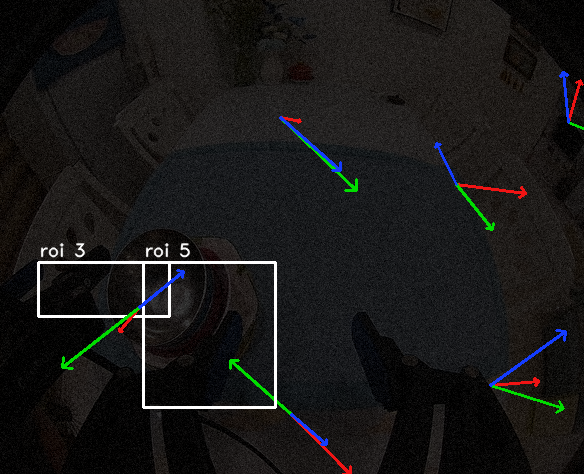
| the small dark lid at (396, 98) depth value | 65.7 cm |
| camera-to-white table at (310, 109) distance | 58.4 cm |
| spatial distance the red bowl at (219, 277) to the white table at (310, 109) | 62.1 cm |
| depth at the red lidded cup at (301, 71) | 66.3 cm |
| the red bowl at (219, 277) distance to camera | 21.0 cm |
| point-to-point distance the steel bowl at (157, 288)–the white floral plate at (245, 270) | 10.9 cm |
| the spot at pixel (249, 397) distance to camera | 23.6 cm |
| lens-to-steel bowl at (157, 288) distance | 20.1 cm |
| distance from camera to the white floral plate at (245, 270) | 27.0 cm |
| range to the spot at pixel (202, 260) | 18.6 cm |
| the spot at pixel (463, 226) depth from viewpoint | 36.0 cm |
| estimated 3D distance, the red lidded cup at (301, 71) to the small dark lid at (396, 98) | 39.4 cm |
